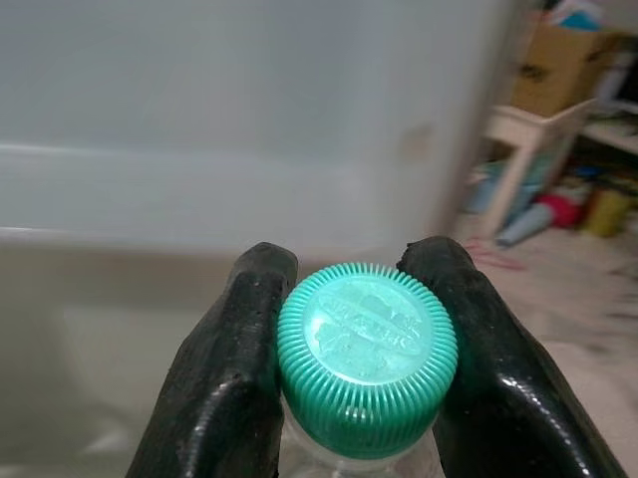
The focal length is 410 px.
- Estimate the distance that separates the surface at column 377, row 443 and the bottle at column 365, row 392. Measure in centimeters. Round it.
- 1 centimeter
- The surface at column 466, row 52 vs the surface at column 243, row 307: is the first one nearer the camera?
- no
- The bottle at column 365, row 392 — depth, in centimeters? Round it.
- 6 centimeters
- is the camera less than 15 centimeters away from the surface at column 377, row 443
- yes
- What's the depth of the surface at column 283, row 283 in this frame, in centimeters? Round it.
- 8 centimeters
